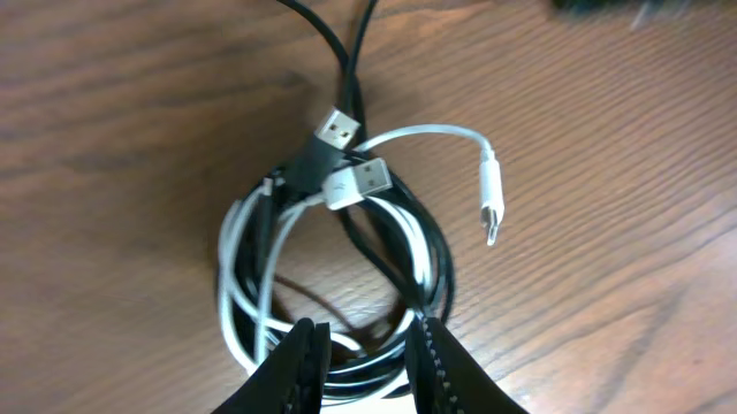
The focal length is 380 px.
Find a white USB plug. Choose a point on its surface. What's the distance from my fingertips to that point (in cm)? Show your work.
Where the fingertips would meet: at (367, 339), depth ≈ 9.5 cm
White USB plug: at (357, 182), depth ≈ 14.4 cm
Ahead = object depth - fingertip depth = 14.4 - 9.5 = 4.9 cm
Right of the fingertips ≈ -0.4 cm
Down from the fingertips ≈ -4.3 cm
Total distance = √(ahead² + right² + down²) = √(4.9² + (-0.4)² + (-4.3)²) = 6.5 cm
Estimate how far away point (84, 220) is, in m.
0.154
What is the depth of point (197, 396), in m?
0.158
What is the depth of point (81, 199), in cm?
15.4
